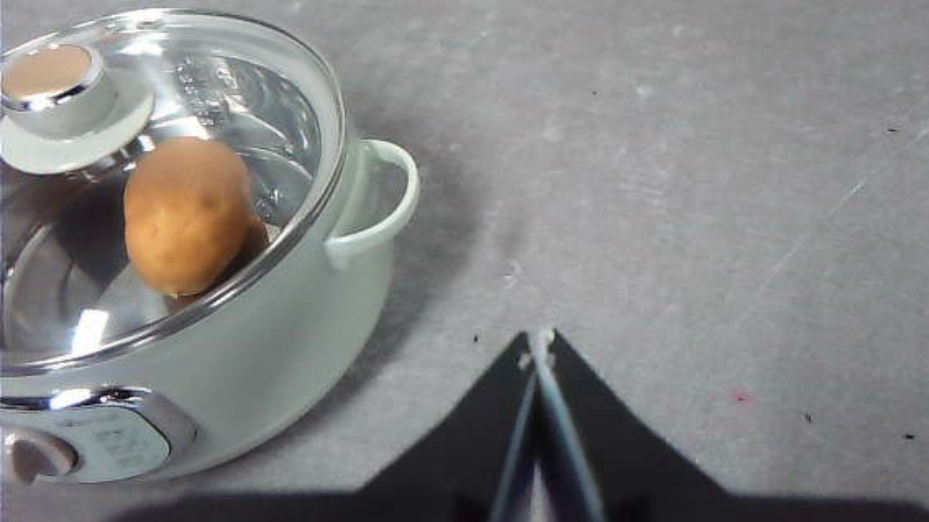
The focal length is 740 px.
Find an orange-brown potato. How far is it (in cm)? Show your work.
Location: (184, 215)
Endpoints: (136, 272), (235, 153)
Apparent size = sqrt((235 - 136)^2 + (272 - 153)^2) = 155 px
Actual size: about 8.3 cm
Depth = focal length * actual size / apparent size = 740 * 8.3 / 155 = 39.6 cm
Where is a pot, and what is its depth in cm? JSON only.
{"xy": [248, 358], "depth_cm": 34.0}
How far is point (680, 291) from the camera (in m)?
0.469
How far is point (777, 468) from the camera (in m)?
0.395
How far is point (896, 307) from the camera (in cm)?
45.4
